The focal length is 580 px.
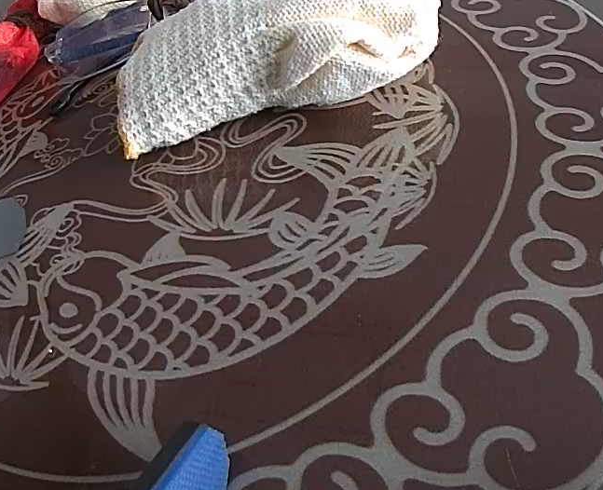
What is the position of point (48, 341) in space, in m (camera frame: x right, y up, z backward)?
(-0.073, -0.026, -0.151)

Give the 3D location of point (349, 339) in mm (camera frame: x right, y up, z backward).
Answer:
(11, -22, -130)

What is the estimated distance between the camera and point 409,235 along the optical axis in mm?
145

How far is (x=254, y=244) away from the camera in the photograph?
0.506ft

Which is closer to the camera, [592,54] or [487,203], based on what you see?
[487,203]

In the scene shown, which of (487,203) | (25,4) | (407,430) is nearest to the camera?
(407,430)

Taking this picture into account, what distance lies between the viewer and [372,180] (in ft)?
0.524

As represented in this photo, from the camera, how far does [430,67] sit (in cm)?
18.9

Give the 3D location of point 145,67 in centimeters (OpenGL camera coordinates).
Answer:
(-5.3, 5.6, -17.6)

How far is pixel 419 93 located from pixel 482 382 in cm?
10.2

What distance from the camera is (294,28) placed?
16.0cm

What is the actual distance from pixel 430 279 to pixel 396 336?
17mm

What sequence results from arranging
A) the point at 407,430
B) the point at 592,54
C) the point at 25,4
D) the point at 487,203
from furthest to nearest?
the point at 25,4, the point at 592,54, the point at 487,203, the point at 407,430

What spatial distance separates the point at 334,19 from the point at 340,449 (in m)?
0.117

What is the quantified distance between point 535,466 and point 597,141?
100 mm

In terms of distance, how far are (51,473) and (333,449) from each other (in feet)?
0.239

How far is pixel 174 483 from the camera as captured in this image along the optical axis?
95 mm

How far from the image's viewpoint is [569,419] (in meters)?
0.105

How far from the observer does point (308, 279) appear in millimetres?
143

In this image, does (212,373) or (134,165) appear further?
(134,165)

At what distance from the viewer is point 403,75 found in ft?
0.616

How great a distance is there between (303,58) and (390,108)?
0.035 meters

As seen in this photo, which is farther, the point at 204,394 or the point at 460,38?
the point at 460,38
